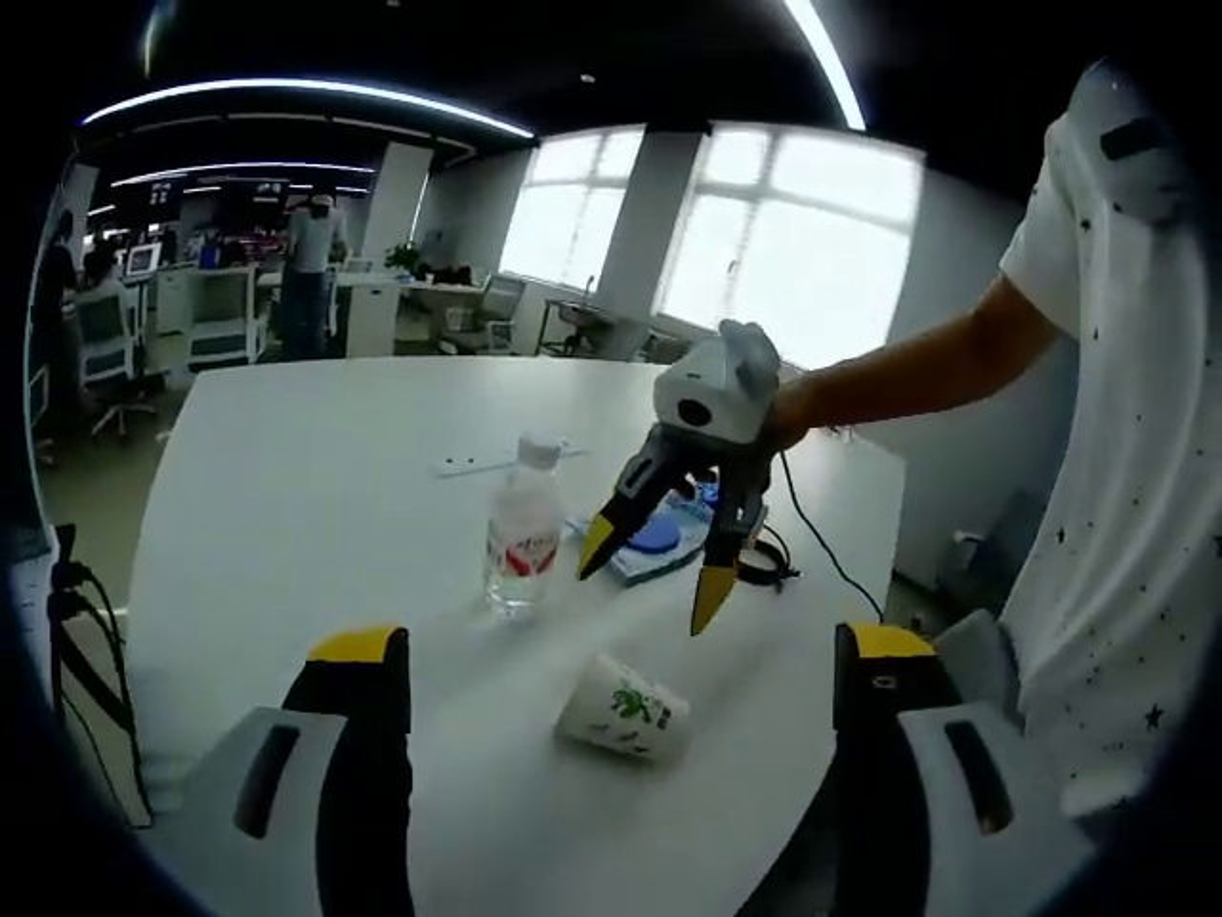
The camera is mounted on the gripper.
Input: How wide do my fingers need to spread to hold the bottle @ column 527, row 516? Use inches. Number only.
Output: 2.3
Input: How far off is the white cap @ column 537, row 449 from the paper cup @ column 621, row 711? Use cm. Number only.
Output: 19.2
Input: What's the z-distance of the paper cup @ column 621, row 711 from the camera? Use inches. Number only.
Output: 8.9
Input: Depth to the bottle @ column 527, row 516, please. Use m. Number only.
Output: 0.294
